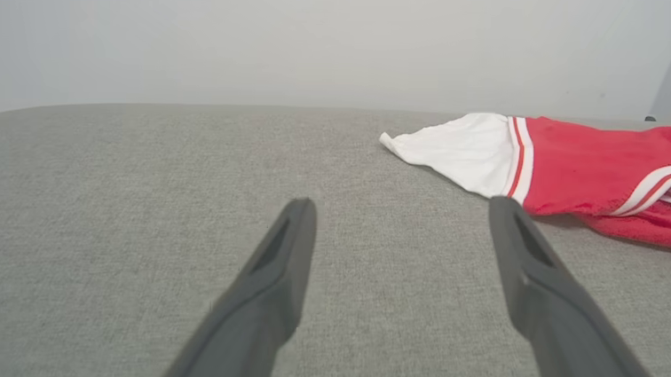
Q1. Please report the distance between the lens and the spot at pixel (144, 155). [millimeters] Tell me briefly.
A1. It's 379 mm away.

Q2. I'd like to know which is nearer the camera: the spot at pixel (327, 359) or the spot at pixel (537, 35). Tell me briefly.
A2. The spot at pixel (327, 359) sits closer.

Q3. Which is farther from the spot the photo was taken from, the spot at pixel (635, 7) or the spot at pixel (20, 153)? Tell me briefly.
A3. the spot at pixel (635, 7)

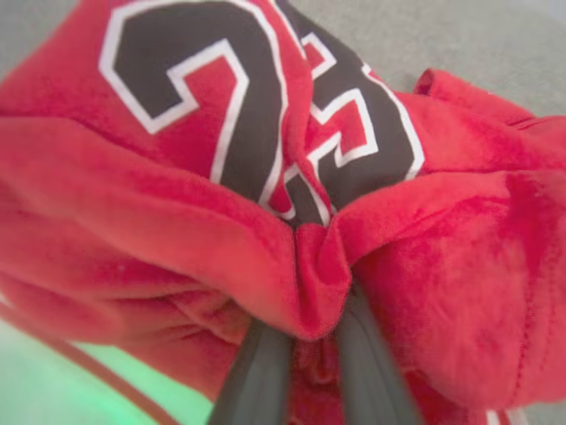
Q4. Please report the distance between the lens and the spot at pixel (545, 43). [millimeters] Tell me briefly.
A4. It's 175 mm away.

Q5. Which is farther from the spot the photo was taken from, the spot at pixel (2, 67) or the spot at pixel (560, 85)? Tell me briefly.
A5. the spot at pixel (560, 85)

